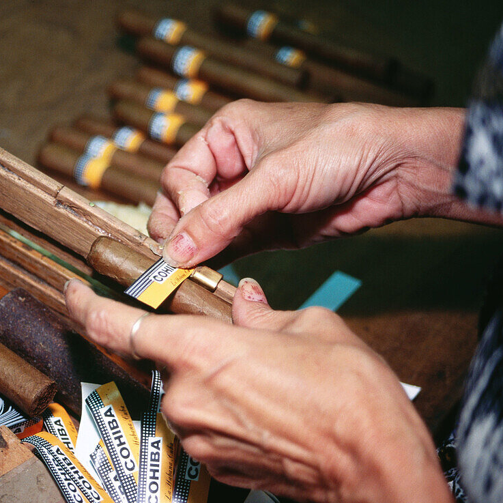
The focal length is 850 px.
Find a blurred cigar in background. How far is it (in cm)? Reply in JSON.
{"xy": [219, 73], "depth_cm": 60.8}
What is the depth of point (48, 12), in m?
0.700
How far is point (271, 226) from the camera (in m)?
0.439
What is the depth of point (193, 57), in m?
0.617
